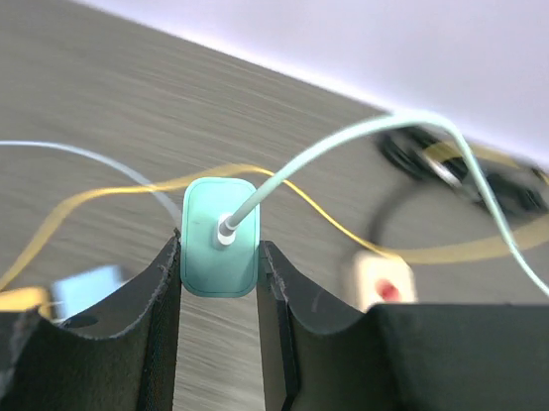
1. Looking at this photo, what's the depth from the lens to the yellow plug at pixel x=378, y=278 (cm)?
31.3 cm
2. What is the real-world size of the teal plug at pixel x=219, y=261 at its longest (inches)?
1.7 in
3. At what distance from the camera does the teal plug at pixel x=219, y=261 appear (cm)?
13.9 cm
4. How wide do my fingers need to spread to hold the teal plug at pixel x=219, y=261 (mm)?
28 mm
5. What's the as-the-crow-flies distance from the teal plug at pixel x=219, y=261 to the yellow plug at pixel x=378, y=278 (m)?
0.215 m
